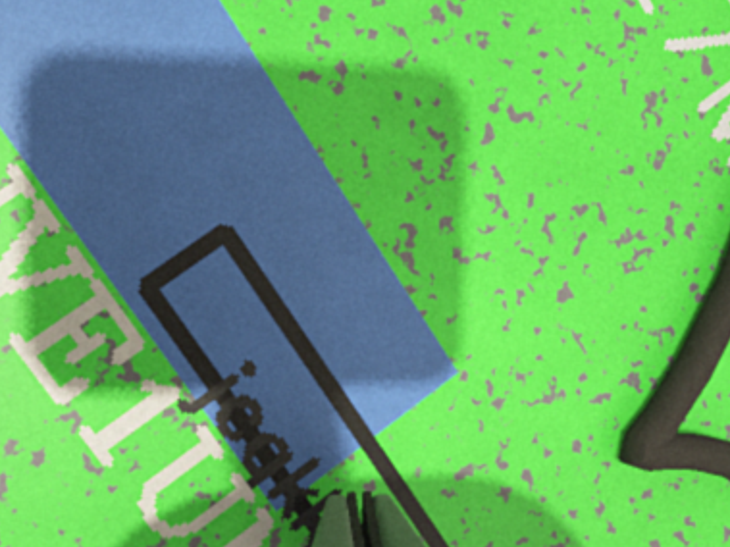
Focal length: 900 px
Query: Is the spot at 193,334 nearer to the point the photo was taken from than the spot at 713,74?
Options: No | Yes
Result: Yes
Query: Distance of the spot at 417,461 from camera < 7 centimetres?
Options: Yes | No
Result: No
Query: Let me know the depth of the spot at 326,353.
Options: 12.1 centimetres | 44.7 centimetres | 23.2 centimetres
Result: 12.1 centimetres
Query: Is the spot at 415,124 in excess of 22 centimetres from the lens?
Options: Yes | No
Result: No
Query: The spot at 561,2 is how far from the camera?
Options: 5.7 centimetres | 13.1 centimetres | 3.7 centimetres | 8.6 centimetres
Result: 13.1 centimetres
